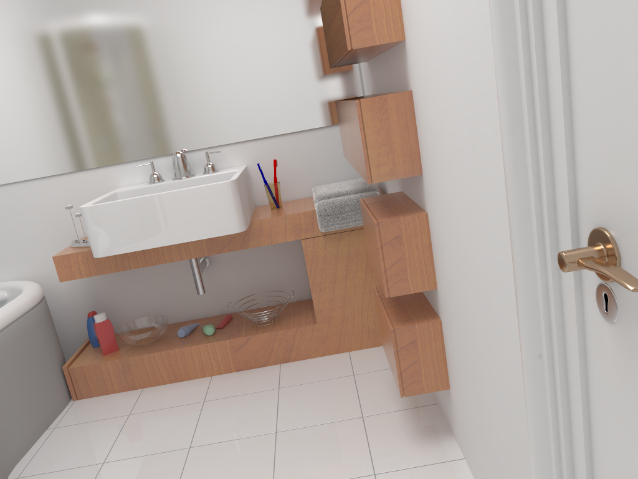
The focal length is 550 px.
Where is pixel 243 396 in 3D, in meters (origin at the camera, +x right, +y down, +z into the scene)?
(-0.33, 0.68, 2.40)

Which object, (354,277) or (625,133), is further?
(354,277)

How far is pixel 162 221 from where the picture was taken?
2.26 meters

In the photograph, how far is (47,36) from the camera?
8.45ft

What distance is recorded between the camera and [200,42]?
2606mm

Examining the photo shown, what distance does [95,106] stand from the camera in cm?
266

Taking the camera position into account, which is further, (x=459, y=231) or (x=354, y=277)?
(x=354, y=277)

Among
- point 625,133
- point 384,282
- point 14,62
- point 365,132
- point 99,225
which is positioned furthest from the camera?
point 14,62

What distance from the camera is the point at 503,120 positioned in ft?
2.50

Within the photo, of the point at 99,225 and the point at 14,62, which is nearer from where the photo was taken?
the point at 99,225

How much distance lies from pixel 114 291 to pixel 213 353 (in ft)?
2.26

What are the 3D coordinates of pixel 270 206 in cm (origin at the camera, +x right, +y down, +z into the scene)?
(-24, -16, 266)

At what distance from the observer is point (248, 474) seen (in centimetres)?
188

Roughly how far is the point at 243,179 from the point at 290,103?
18.8 inches

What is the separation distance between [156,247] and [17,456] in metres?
0.99

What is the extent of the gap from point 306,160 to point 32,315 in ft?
4.75

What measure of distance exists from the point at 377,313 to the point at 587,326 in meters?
1.43

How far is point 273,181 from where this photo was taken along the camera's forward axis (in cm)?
279

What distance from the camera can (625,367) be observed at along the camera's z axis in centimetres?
65

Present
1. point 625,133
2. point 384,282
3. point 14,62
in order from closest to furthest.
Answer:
point 625,133
point 384,282
point 14,62

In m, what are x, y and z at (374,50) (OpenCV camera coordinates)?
(0.17, -0.59, 1.73)

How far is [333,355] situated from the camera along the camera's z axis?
263 centimetres

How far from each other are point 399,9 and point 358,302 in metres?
1.41
